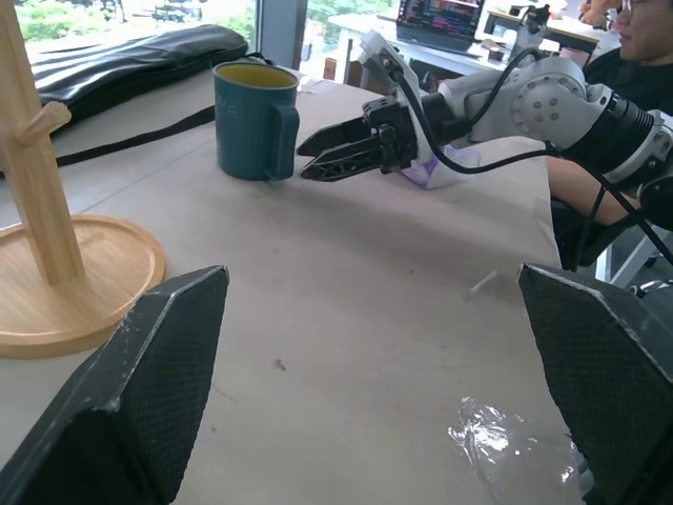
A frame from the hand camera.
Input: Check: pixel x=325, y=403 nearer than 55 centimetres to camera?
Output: Yes.
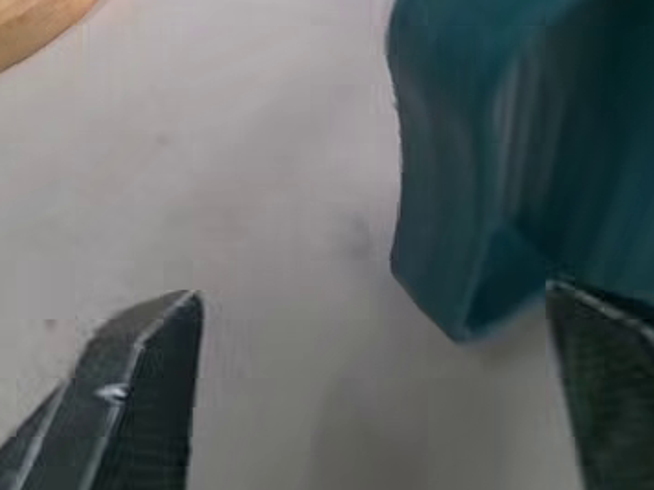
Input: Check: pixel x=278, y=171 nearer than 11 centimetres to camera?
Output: No.
